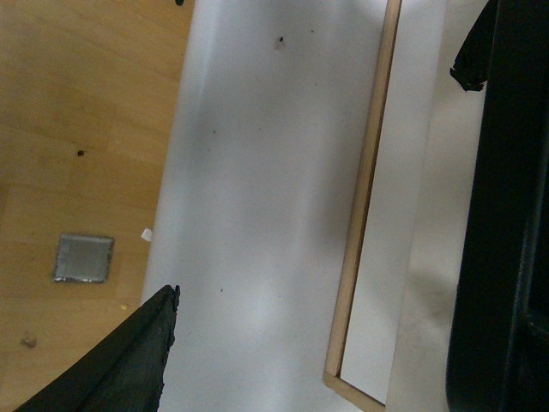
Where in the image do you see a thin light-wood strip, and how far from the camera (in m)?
[360,215], 0.277 m

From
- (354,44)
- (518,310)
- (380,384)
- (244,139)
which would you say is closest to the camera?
(518,310)

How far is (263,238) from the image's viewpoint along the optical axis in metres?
0.233

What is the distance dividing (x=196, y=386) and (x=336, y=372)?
0.116 metres

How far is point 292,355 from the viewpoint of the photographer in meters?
0.261

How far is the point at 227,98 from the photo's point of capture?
0.207 m

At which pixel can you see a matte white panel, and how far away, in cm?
(266,215), 23.3 cm

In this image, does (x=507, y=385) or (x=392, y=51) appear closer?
(x=507, y=385)

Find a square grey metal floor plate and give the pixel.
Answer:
(83, 257)

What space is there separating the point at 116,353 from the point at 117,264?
2.859ft

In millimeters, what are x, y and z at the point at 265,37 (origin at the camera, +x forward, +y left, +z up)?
(220, 6, 112)

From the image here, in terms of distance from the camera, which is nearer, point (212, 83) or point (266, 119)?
point (212, 83)

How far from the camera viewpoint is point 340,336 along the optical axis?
0.275m

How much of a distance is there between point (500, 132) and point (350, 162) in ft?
0.681

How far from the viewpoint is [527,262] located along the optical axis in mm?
69

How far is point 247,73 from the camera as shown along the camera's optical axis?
8.43 inches

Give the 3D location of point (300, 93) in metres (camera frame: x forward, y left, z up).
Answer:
(0.242, -0.018, 0.083)

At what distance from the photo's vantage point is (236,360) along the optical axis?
0.230 m

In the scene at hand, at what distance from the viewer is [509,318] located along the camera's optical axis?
2.78 inches

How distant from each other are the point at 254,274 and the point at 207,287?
3.5 cm
